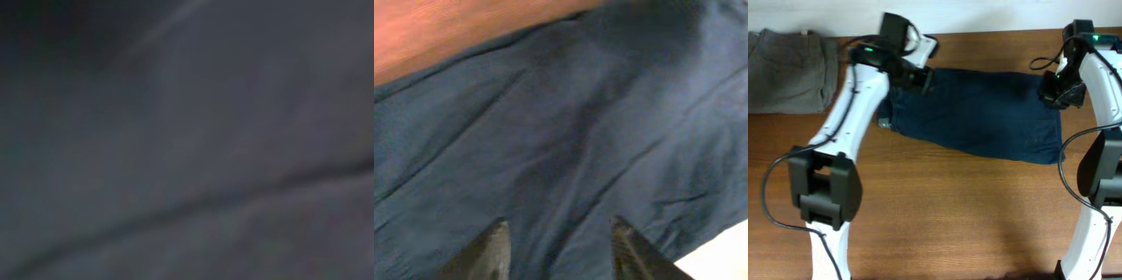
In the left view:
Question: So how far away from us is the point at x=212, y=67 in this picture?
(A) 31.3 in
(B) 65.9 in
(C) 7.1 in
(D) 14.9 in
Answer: (C)

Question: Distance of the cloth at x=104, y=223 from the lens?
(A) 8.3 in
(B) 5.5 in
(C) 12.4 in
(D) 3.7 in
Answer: (A)

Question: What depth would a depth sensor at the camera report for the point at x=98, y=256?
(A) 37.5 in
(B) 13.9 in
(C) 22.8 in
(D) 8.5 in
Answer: (D)

